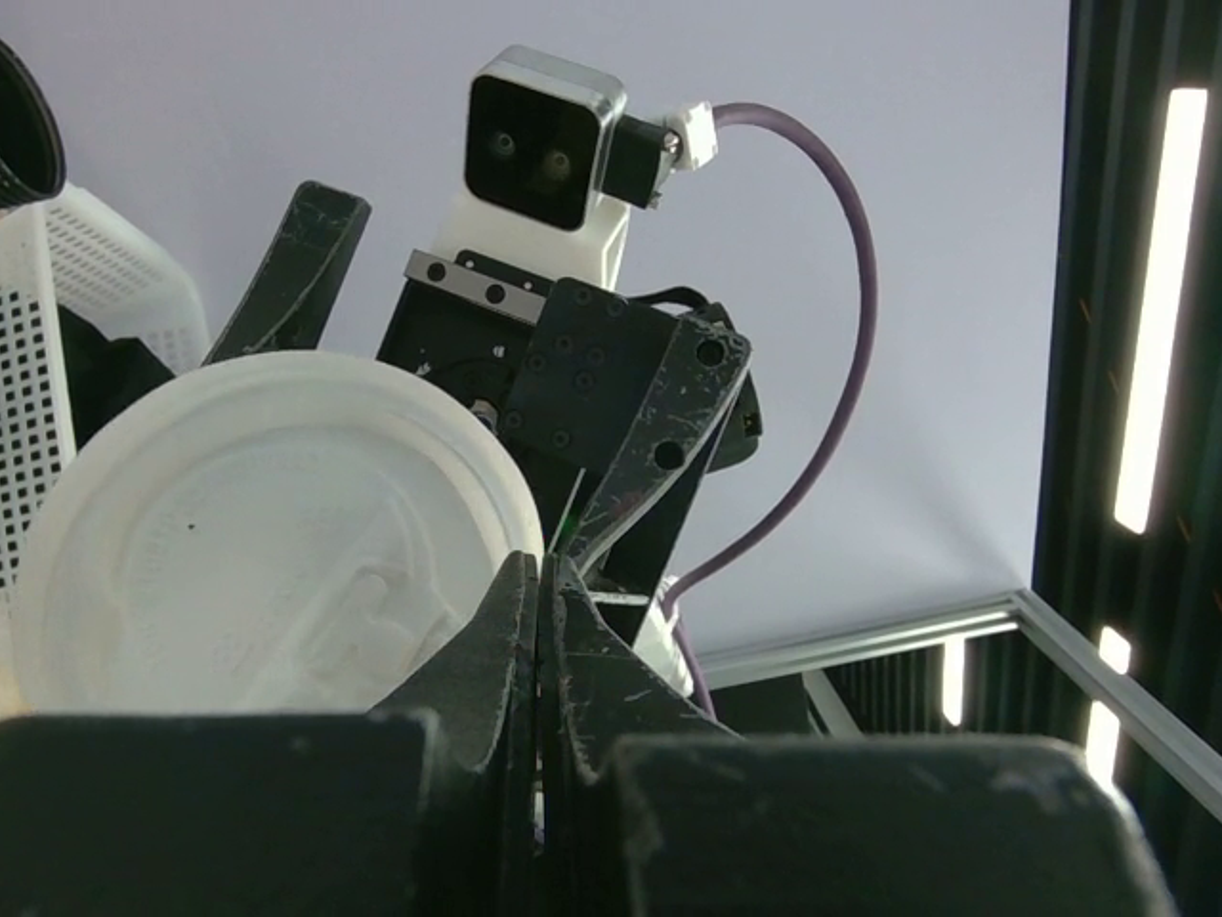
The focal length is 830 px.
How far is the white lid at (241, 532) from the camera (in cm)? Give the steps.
Real size: about 9.0 cm
Edges: (31, 532), (539, 532)
Size in the image = 539 - 31 = 508 px
Depth = focal length * real size / size in the image = 830 * 9.0 / 508 = 14.7 cm
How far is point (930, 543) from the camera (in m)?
0.957
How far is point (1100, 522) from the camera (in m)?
2.487
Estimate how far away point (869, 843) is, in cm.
3.0
